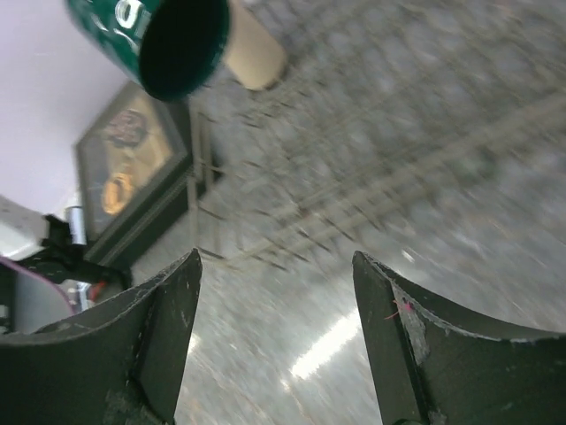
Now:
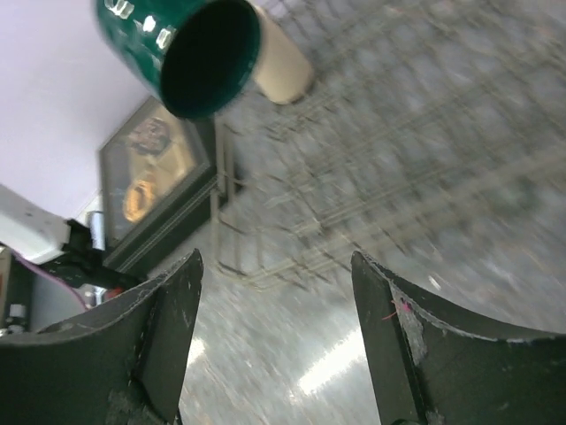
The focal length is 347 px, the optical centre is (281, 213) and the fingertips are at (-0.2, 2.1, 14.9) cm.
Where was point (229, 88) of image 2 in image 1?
[203, 70]
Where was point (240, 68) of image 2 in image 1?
[212, 49]
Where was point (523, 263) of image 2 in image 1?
[488, 232]
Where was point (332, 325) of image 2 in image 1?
[312, 303]
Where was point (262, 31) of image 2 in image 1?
[231, 13]
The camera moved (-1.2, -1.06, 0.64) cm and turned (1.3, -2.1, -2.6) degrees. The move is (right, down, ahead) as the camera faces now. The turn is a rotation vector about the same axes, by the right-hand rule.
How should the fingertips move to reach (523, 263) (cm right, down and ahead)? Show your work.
Match in image 1: (488, 232)
Lens distortion: small
Corrected for the turn = (488, 232) rotated by (-1.3, 2.1, 2.6) degrees = (505, 250)
Shift in x = 505 − 523 = -18 px
Pixels from centre = 505 − 281 = 224 px
Depth = (focal length × move right − pixels from centre × move ahead) ÷ shift = (347 × (-1.2) − 224 × 0.64) ÷ (-18) = (-416.4 − 143.36) ÷ (-18) = -559.76 ÷ (-18) = 31.1 cm
Right of the camera ≈ 22.0 cm
Down from the camera ≈ 4.6 cm
From the fingertips = (right, down, depth) − fingertips = (22.0, 4.6, 31.1) − (-0.2, 2.1, 14.9) = (22.2, 2.5, 16.2) cm
Between the fingers? no
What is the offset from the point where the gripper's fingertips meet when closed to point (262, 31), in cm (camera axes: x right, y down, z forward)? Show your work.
Match in image 1: (231, 13)
Lens distortion: small
Corrected for the turn = (231, 13) rotated by (-1.3, 2.1, 2.6) degrees = (253, 22)
Shift in x = 253 − 262 = -9 px, too small to triangulate
Estimated depth ≈ 24.5 cm
Right of the camera = (x − centre x) × depth ÷ focal length = (262 − 281) × 24.5 ÷ 347 = -1.3 cm
Down from the camera = (y − centre y) × depth ÷ focal length = (31 − 213) × 24.5 ÷ 347 = -12.9 cm
From the fingertips = (right, down, depth) − fingertips = (-1.3, -12.9, 24.5) − (-0.2, 2.1, 14.9) = (-1.1, -15.0, 9.6) cm
Between the fingers? no
